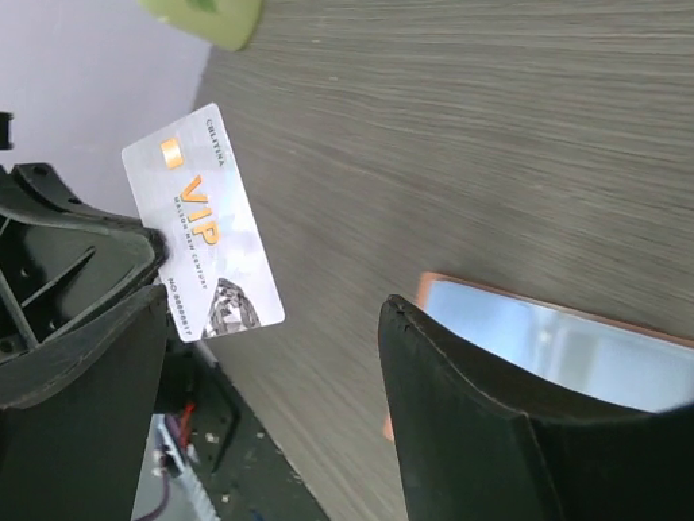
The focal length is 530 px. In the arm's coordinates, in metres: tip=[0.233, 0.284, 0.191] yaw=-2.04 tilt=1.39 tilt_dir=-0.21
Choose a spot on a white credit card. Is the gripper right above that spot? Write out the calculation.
White credit card: at (184, 172)
Going straight down, the gripper lands at: (576, 359)
Gap right in the picture ~ -0.054 m
Gap up in the picture ~ 0.065 m
Picture right, in the arm's axes = (cos(yaw), sin(yaw)) = (cos(-2.04), sin(-2.04)) = (-0.452, -0.892)
Picture up, in the arm's axes = (-sin(yaw), cos(yaw)) = (0.892, -0.452)
Move = gap right * picture right + gap up * picture up = -0.054 * (-0.452, -0.892) + 0.065 * (0.892, -0.452) = (0.082, 0.019) m
Goal = tip + move = (0.233, 0.284) + (0.082, 0.019) = (0.315, 0.303) m
Distance to move = sqrt(0.082**2 + 0.019**2) = 0.084 m
Lined up (within 0.02 m)? 0.084 >= 0.02, so no
